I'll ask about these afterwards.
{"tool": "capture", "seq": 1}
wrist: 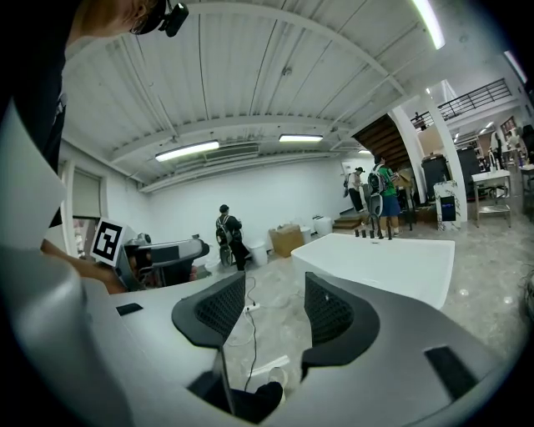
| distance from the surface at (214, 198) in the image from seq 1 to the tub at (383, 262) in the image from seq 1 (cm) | 356 |
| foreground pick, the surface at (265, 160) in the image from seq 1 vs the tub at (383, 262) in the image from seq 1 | tub at (383, 262) in the image from seq 1 |
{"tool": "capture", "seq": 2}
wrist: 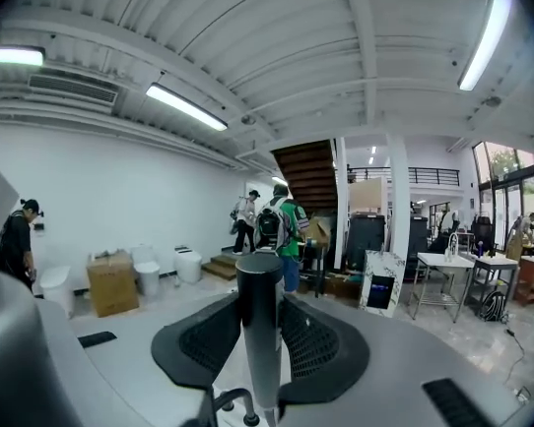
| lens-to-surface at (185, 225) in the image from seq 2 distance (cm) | 292 |
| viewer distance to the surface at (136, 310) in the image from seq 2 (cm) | 129 |
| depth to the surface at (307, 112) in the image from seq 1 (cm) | 217 |
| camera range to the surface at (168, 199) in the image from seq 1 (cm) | 287 |
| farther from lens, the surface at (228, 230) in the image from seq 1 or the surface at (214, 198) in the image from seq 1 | surface at (214, 198) in the image from seq 1 |
